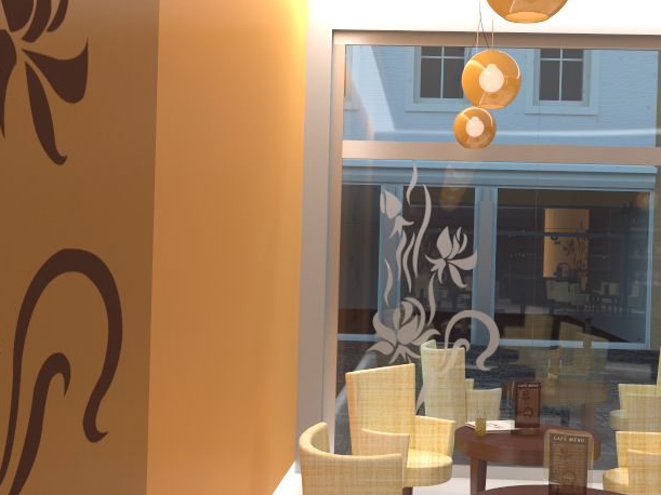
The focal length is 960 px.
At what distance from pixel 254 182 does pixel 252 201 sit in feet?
0.41

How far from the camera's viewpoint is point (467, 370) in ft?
24.6

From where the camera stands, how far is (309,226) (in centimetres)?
756

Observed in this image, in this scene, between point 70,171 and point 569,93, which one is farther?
point 569,93

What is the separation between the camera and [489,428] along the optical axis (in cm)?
576

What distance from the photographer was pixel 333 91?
7.62 m

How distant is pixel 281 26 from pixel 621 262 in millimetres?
3199

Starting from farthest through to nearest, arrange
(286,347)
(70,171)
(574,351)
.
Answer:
(574,351)
(286,347)
(70,171)

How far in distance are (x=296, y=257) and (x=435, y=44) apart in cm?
200

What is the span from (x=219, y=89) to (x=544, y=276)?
12.3 ft

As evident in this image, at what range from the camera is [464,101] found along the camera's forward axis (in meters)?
7.53

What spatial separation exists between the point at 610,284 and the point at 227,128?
3.85 meters

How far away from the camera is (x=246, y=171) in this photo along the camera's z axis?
5284mm

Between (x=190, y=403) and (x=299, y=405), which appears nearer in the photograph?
(x=190, y=403)

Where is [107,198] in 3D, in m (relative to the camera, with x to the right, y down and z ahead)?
(-0.70, -0.15, 3.07)

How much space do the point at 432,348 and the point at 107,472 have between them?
15.3 feet

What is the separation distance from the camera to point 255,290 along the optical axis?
5669 millimetres

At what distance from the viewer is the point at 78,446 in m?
2.86

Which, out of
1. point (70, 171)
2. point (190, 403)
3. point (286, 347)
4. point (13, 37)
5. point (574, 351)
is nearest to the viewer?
point (13, 37)

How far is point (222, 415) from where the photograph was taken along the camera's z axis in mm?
4835

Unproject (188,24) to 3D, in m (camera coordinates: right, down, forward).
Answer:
(-0.58, -0.92, 4.00)

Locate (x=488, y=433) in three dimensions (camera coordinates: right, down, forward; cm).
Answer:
(95, 113, 572)
